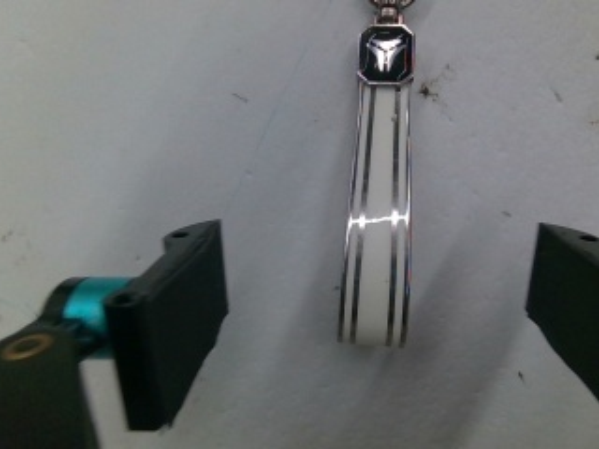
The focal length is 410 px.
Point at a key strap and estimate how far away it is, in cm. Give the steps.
Pixel: (375, 216)
Endpoints: (352, 171), (408, 174)
Span in pixels = sqrt((408 - 352)^2 + (174 - 171)^2) = 56 px
Actual span: about 1.5 cm
Distance = focal length * actual span / span in pixels = 410 * 1.5 / 56 = 11.0 cm
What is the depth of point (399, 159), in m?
0.11
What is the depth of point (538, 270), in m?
0.09
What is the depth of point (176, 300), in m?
0.07
